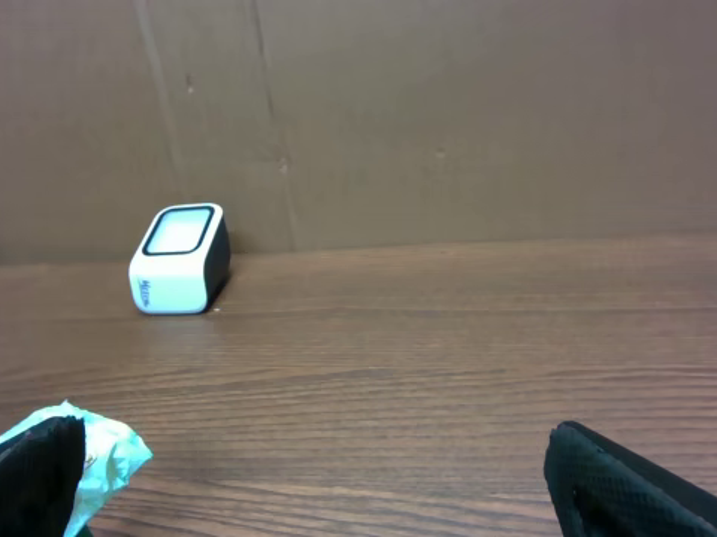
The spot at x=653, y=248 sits 56cm from the camera.
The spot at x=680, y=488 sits 7cm from the camera.
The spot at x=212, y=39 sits 55cm from the camera.
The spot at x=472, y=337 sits 44cm from the camera.
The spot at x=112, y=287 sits 61cm from the camera.
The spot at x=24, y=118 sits 61cm from the camera.
